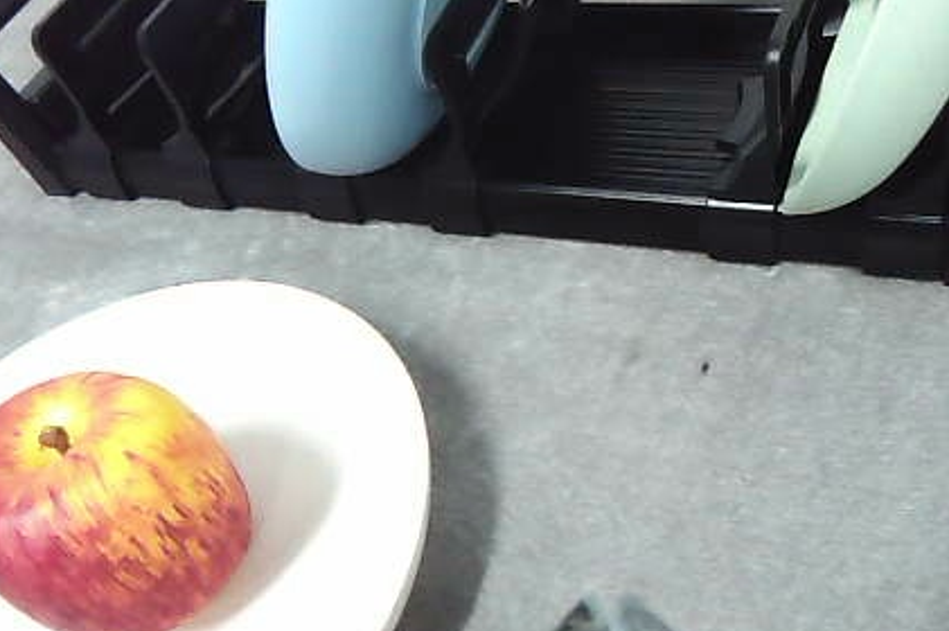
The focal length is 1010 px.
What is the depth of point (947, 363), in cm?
30.1
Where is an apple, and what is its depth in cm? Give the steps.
Position in the image: (91, 499)
Endpoints: (1, 407), (200, 606)
Apparent size = sqrt((200 - 1)**2 + (606 - 407)**2) = 281 px
Real size ~ 7.6 cm
Depth = focal length * real size / apparent size = 1010 * 7.6 / 281 = 27.3 cm
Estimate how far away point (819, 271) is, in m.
0.332
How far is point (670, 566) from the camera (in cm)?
28.3
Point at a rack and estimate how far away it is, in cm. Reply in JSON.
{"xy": [643, 125], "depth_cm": 38.7}
